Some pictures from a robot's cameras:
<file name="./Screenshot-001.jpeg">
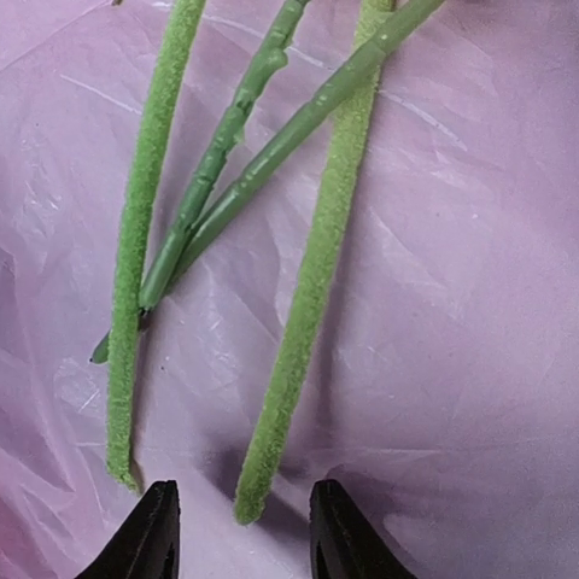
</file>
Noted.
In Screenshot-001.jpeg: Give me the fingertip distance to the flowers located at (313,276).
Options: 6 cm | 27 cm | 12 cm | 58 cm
6 cm
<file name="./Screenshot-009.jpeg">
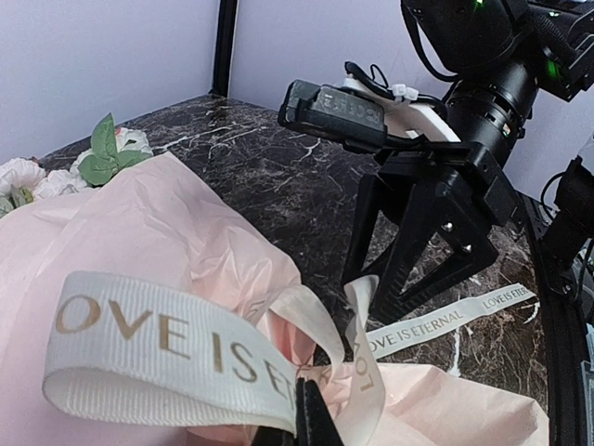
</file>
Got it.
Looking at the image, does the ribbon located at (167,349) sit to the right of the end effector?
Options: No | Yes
No
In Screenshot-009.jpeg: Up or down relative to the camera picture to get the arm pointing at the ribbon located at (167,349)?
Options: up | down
up
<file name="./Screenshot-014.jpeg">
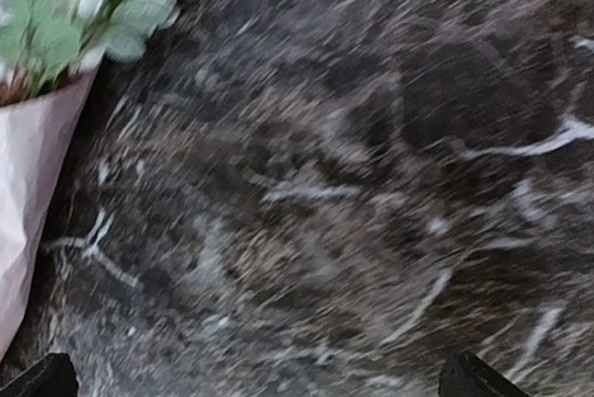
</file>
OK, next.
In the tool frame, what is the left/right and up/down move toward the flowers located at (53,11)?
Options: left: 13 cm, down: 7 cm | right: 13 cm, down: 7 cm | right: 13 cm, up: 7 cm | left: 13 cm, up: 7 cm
left: 13 cm, up: 7 cm
